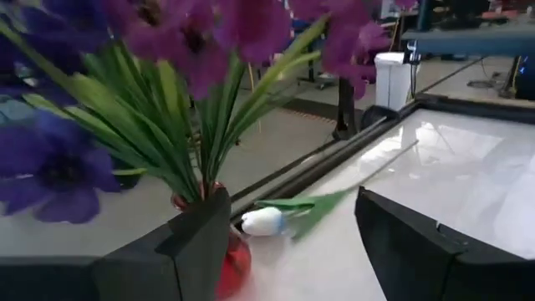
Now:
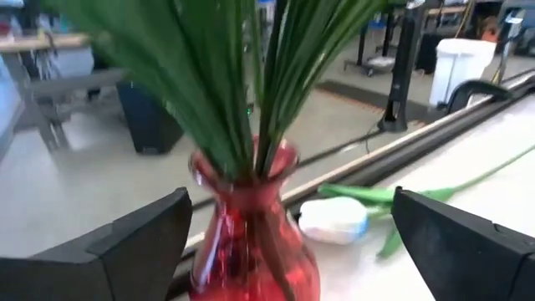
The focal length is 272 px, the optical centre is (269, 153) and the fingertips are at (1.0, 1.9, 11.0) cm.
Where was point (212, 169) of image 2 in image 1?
[183, 202]
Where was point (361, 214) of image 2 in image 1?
[277, 216]
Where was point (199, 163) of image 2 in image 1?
[175, 200]
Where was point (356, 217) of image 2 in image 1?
[274, 218]
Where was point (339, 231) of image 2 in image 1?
[264, 228]
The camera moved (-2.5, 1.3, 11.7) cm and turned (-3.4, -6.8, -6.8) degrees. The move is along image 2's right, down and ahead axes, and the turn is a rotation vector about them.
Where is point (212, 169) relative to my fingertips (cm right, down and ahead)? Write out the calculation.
Match in image 1: (183, 202)
Lens distortion: small
With the camera's turn undone = (183, 202) rotated by (3.4, 6.8, 6.8) degrees = (214, 176)
Disparity in y = 176 - 169 = 7 px, too small to triangulate
Depth by eye ≈ 9.6 cm
Right of the camera = (x - centre x) · depth / focal length = (212 - 269) · 9.6 / 272 = -2.0 cm
Down from the camera = (y - centre y) · depth / focal length = (169 - 153) · 9.6 / 272 = 0.6 cm
Offset = (right, down, depth) - fingertips = (-2.0, 0.6, 9.6) - (1.0, 1.9, 11.0) = (-3.0, -1.3, -1.4) cm
Between the fingers? maybe
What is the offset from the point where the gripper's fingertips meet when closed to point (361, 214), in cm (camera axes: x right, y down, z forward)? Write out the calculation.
Match in image 1: (277, 216)
Lens distortion: small
With the camera's turn undone = (277, 216) rotated by (3.4, 6.8, 6.8) degrees = (303, 202)
Disparity in x = 303 - 361 = -58 px
Pixels from centre = 303 - 269 = 34 px
Depth = (focal length · move right - pixels from centre · move ahead) / disparity = (272 · (-2.5) - 34 · 11.7) / (-58) = (-680 - 397.8) / (-58) = -1077.8 / (-58) = 18.6 cm
Right of the camera = (x - centre x) · depth / focal length = (361 - 269) · 18.6 / 272 = 6.3 cm
Down from the camera = (y - centre y) · depth / focal length = (214 - 153) · 18.6 / 272 = 4.2 cm
Offset = (right, down, depth) - fingertips = (6.3, 4.2, 18.6) - (1.0, 1.9, 11.0) = (5.3, 2.3, 7.6) cm
Between the fingers? no
